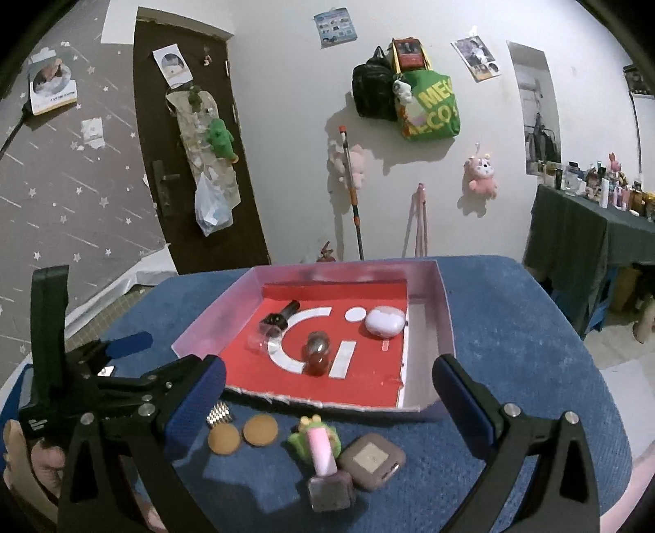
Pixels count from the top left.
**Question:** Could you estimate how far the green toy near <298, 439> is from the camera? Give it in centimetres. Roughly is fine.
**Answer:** 19 cm

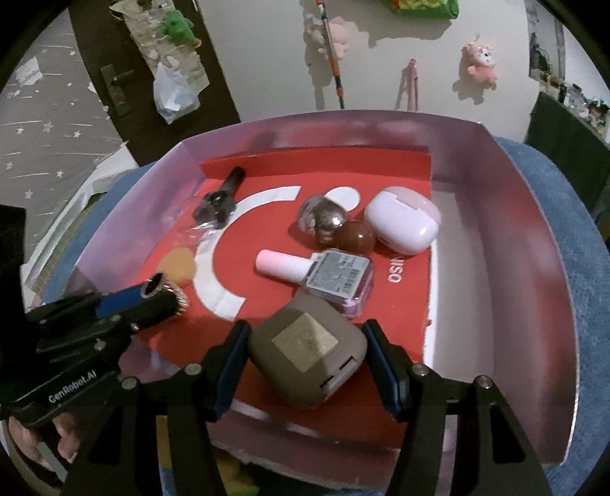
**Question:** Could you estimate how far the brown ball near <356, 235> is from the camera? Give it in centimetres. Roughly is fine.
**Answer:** 14 cm

